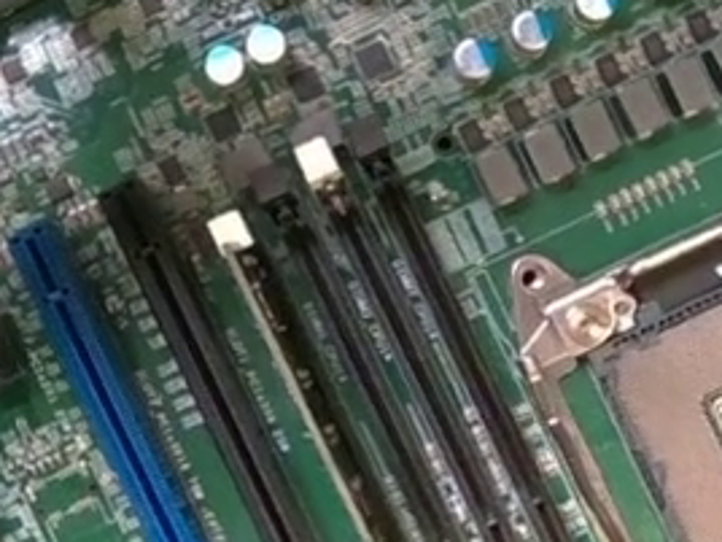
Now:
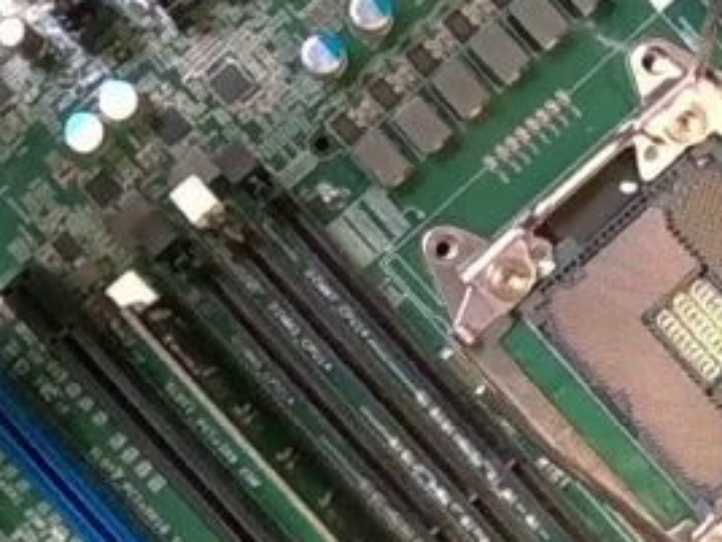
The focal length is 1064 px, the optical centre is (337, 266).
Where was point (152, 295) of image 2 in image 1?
[247, 239]
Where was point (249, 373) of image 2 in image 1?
[311, 341]
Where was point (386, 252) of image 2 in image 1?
[476, 264]
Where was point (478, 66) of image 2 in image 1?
[617, 113]
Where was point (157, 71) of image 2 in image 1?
[308, 28]
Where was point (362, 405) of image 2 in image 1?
[409, 404]
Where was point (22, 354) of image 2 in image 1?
[98, 260]
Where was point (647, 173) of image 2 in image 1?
out of view
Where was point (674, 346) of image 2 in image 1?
out of view
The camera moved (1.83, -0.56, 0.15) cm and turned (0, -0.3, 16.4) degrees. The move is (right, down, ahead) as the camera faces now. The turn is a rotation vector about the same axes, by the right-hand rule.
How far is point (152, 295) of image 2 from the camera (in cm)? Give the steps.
In image 1: (247, 239)
Lens distortion: small
Corrected for the turn = (247, 239) rotated by (0, 0.3, -16.4) degrees = (249, 265)
Disparity in x = 249 - 152 = 97 px
Pixels from centre = 249 - 337 = -88 px
Depth = (focal length * move right - pixels from centre * move ahead) / disparity = (1064 * 1.83 - (-88) * 0.15) / 97 = (1947.12 - (-13.2)) / 97 = 1960.32 / 97 = 20.2 cm
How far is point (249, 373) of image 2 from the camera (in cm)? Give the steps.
In image 1: (311, 341)
Lens distortion: small
Corrected for the turn = (311, 341) rotated by (0, 0.3, -16.4) degrees = (339, 344)
Disparity in x = 339 - 249 = 90 px
Pixels from centre = 339 - 337 = 2 px
Depth = (focal length * move right - pixels from centre * move ahead) / disparity = (1064 * 1.83 - 2 * 0.15) / 90 = (1947.12 - 0.3) / 90 = 1946.82 / 90 = 21.6 cm
